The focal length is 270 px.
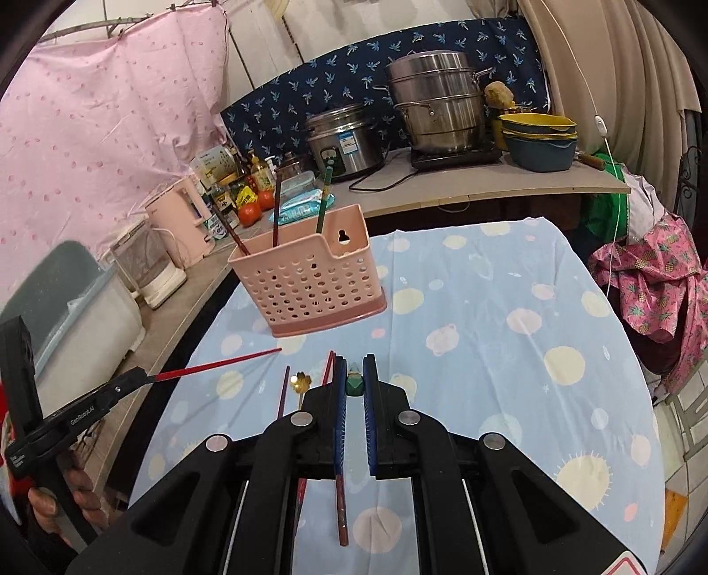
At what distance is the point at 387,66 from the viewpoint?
59.2 centimetres

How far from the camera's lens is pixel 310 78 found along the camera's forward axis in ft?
2.812

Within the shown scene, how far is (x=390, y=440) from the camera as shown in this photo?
0.230 ft

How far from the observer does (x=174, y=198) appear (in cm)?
61.2

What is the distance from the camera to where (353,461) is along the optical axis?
0.239 meters

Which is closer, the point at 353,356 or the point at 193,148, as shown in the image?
the point at 353,356

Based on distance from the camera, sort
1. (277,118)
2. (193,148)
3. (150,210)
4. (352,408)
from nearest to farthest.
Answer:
1. (352,408)
2. (150,210)
3. (193,148)
4. (277,118)

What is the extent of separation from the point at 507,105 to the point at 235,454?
1.004m

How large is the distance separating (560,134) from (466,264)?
47.7 centimetres

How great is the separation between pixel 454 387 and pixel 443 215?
48.6 cm

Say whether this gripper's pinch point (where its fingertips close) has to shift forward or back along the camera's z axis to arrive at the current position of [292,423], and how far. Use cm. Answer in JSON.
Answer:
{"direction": "back", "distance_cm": 5.7}

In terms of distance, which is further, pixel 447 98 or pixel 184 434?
pixel 447 98

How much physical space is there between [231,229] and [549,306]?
0.454 meters

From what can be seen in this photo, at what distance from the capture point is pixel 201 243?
28.03 inches

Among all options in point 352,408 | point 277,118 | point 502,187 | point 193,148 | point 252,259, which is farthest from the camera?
point 277,118

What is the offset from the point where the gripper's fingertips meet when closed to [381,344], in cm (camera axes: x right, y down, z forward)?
(3.2, 2.3, 21.6)

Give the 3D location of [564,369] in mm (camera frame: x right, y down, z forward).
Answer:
(229, 80, 228)

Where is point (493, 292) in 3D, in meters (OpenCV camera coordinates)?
(0.192, -0.007, 0.350)

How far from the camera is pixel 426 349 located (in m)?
0.317

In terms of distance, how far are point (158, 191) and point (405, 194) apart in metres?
0.857

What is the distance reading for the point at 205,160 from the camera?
3.198 ft

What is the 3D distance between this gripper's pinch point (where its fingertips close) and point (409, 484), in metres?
0.162

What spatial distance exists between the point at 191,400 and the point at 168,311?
0.286 metres

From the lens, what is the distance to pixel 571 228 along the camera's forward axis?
2.047ft

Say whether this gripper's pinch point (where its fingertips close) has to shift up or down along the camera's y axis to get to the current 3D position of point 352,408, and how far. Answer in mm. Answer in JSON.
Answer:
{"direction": "down", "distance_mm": 87}

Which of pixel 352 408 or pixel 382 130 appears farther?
pixel 382 130

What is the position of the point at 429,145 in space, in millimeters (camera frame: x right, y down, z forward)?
(216, -447, 698)
